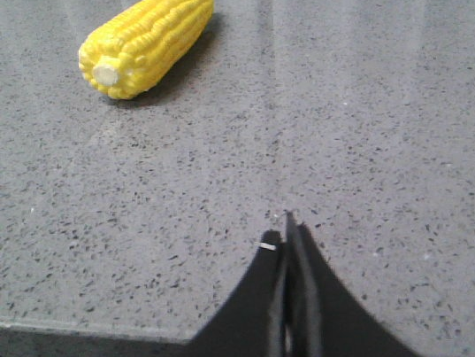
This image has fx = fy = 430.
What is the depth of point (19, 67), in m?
0.341
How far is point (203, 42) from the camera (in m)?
0.374
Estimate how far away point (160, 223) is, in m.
0.195
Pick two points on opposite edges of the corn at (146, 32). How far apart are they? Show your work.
True size ~ 5.0 cm
Edge pixels: (131, 7), (169, 68)
Size in pixels = sqrt((169 - 131)**2 + (68 - 7)**2) = 72 px
